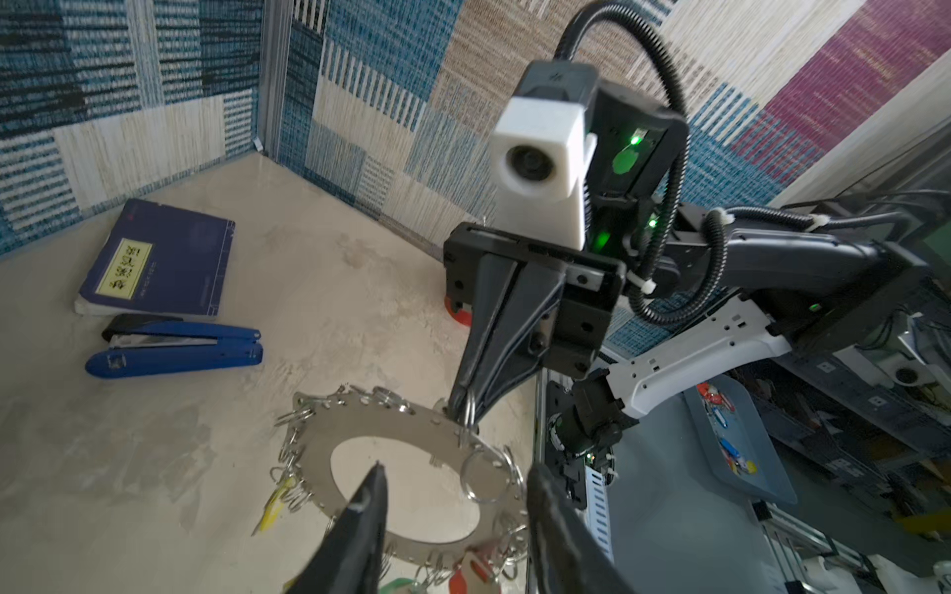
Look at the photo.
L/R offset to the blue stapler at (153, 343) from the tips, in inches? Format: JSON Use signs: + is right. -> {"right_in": -13.0}
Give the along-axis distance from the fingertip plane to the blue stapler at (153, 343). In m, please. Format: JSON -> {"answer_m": 0.247}
